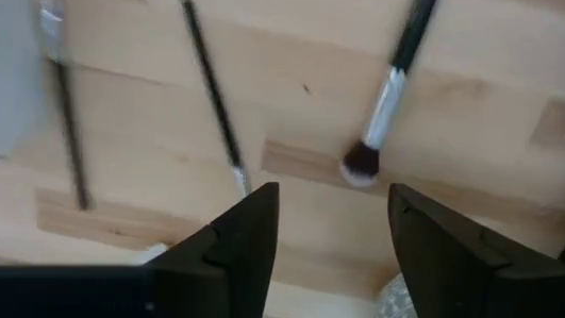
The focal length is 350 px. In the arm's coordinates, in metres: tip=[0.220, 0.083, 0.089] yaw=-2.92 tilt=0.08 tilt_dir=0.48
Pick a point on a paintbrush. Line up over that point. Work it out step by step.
Paintbrush: at (360, 166)
Spot straight below the gripper: (333, 103)
Offset right in the picture ≈ 0.018 m
Offset up in the picture ≈ -0.041 m
Picture right, in the arm's axes = (cos(yaw), sin(yaw)) = (cos(-2.92), sin(-2.92)) = (-0.976, -0.220)
Picture up, in the arm's axes = (-sin(yaw), cos(yaw)) = (0.220, -0.976)
Move = offset right × picture right + offset up × picture up = 0.018 × (-0.976, -0.220) + (-0.041) × (0.220, -0.976) = (-0.027, 0.036) m
Target = tip + move = (0.220, 0.083) + (-0.027, 0.036) = (0.193, 0.119) m
Distance to move = √((-0.027)² + 0.036²) = 0.045 m
Already lined up (within 0.02 m)? 0.045 ≥ 0.02, so no
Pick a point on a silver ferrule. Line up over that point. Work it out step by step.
Silver ferrule: at (393, 87)
Spot straight below the gripper: (333, 103)
Offset right in the picture ≈ 0.034 m
Offset up in the picture ≈ 0.011 m
Picture right, in the arm's axes = (cos(yaw), sin(yaw)) = (cos(-2.92), sin(-2.92)) = (-0.976, -0.220)
Picture up, in the arm's axes = (-sin(yaw), cos(yaw)) = (0.220, -0.976)
Move = offset right × picture right + offset up × picture up = 0.034 × (-0.976, -0.220) + 0.011 × (0.220, -0.976) = (-0.031, -0.018) m
Target = tip + move = (0.220, 0.083) + (-0.031, -0.018) = (0.189, 0.065) m
Distance to move = √((-0.031)² + (-0.018)²) = 0.036 m
Already lined up (within 0.02 m)? 0.036 ≥ 0.02, so no
